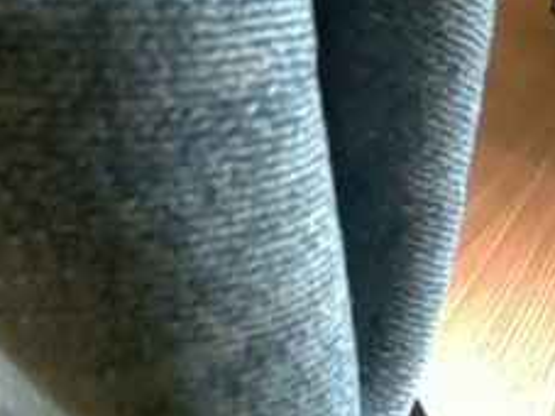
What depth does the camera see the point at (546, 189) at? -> Somewhere near 67.6 centimetres.
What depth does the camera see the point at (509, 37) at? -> Somewhere near 71.1 centimetres.
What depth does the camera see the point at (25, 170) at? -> Somewhere near 5.3 centimetres.
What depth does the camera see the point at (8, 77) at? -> Somewhere near 4.9 centimetres.
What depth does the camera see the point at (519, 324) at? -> Somewhere near 59.7 centimetres.
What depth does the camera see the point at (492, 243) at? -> Somewhere near 60.5 centimetres.
